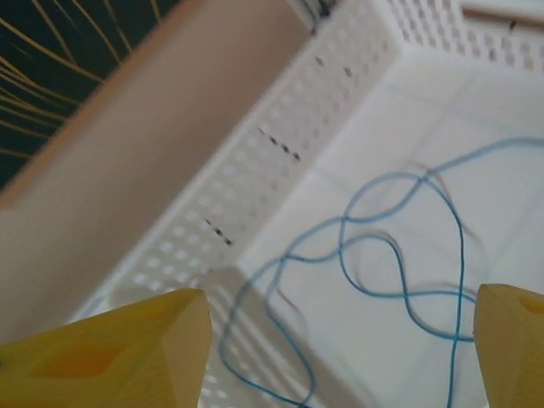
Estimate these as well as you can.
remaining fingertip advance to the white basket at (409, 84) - 31.8 cm
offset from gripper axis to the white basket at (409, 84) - 6.6 cm right, 6.3 cm down
